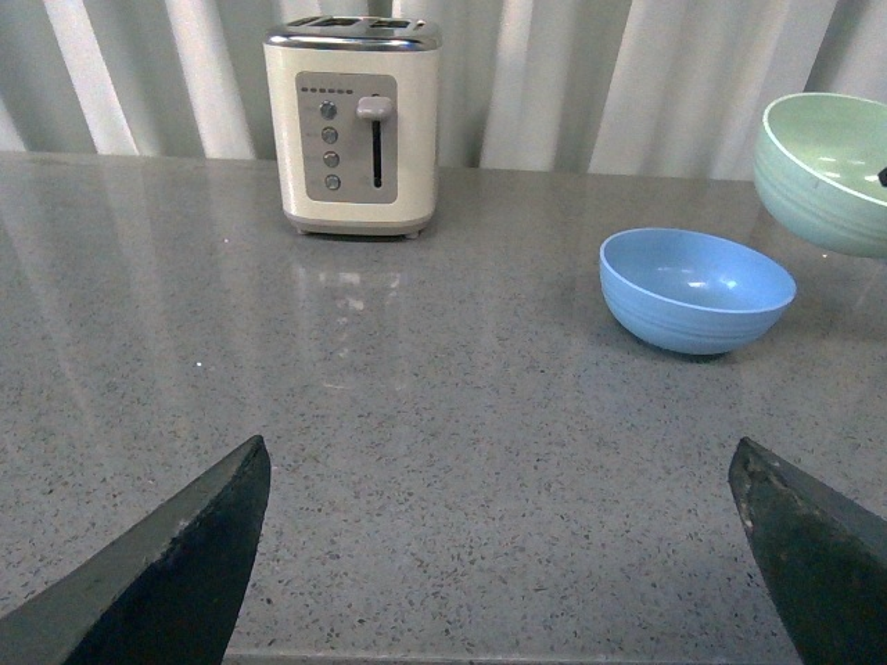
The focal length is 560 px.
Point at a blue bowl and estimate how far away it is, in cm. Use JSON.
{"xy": [697, 294], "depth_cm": 44.0}
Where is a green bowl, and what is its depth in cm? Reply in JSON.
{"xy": [821, 148], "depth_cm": 40.8}
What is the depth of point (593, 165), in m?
0.78
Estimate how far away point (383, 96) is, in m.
0.46
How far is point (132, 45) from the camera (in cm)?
71.3
